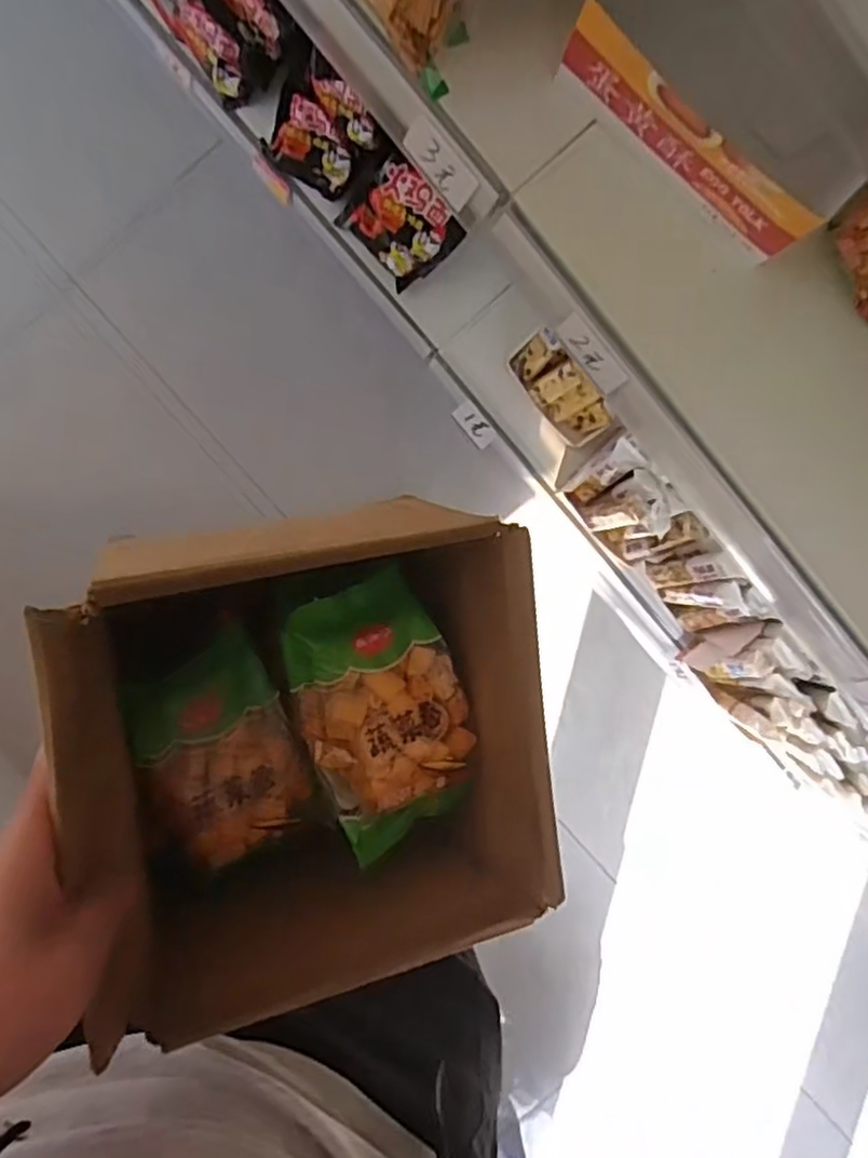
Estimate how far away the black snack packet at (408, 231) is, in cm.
98.8
